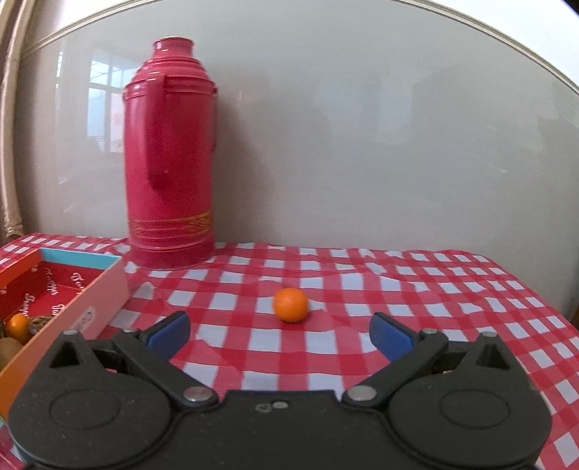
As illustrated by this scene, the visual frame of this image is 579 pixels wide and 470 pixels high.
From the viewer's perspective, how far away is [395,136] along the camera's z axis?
474mm

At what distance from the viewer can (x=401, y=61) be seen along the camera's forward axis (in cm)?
42.7

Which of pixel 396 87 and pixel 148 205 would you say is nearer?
pixel 148 205

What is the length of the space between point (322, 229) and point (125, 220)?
1.360 feet

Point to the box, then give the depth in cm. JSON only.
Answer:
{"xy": [101, 294], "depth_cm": 23.9}

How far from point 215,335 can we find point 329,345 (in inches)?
4.54

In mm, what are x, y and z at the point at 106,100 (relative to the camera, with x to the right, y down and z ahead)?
(-386, -294, 447)

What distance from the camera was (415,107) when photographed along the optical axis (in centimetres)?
45.4

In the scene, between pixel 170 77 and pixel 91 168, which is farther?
pixel 91 168

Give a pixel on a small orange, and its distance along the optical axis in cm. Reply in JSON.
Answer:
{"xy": [290, 304], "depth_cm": 27.9}

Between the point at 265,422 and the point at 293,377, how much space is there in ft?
0.62

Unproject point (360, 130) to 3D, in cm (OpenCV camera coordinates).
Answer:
(13.0, -19.1, 47.3)

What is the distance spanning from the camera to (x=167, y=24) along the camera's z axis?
1.320 feet

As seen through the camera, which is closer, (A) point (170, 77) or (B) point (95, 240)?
(A) point (170, 77)

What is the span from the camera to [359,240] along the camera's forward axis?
0.53 m

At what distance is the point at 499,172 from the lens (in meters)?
0.48

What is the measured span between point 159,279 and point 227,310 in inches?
5.02

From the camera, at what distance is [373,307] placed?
0.33m

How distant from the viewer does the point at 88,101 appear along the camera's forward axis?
17.48 inches
